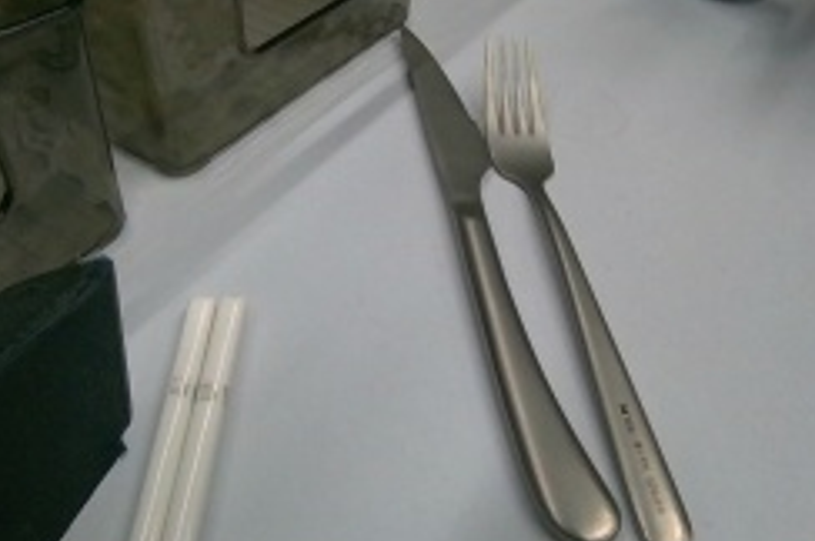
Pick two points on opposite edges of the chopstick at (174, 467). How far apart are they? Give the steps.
Physical size: about 1.4 cm
Edge pixels: (151, 462), (207, 475)
Apparent size = sqrt((207 - 151)^2 + (475 - 462)^2) = 57 px
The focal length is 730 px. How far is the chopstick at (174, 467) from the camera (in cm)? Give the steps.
Depth = focal length * physical size / apparent size = 730 * 1.4 / 57 = 17.9 cm
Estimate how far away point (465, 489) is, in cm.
17.8
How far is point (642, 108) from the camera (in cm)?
30.7
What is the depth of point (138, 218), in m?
0.235
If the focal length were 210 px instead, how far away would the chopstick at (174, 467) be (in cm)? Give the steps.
Depth = focal length * physical size / apparent size = 210 * 1.4 / 57 = 5.2 cm
